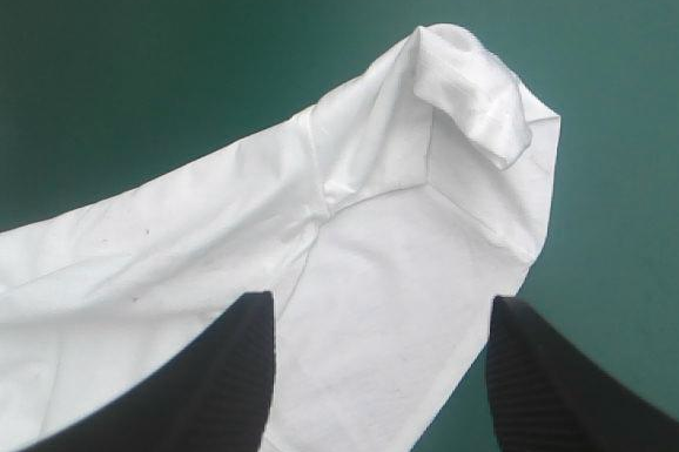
pointing line of jaws within 0.04 m of the T-shirt at pixel (388, 209)
1) Yes
2) No
2)

If the gripper moves 0.1 m in the direction it points, is it still short of the T-shirt at pixel (388, 209), or not?
1) Yes
2) No
1)

